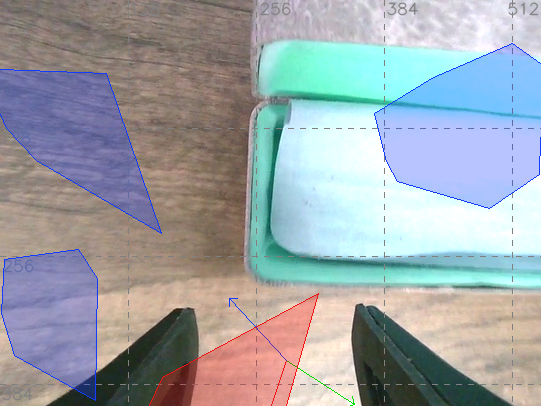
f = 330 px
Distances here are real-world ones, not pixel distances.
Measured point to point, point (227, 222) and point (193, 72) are 6.1 centimeters apart.
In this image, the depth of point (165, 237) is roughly 13.2 centimeters.
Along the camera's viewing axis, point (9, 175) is 12.8 centimeters out.
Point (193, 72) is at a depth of 13.1 centimeters.
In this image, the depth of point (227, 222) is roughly 13.3 centimeters.
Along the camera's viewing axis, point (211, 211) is 13.3 centimeters out.
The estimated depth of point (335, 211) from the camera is 12.8 centimeters.
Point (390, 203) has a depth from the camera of 13.0 centimeters.
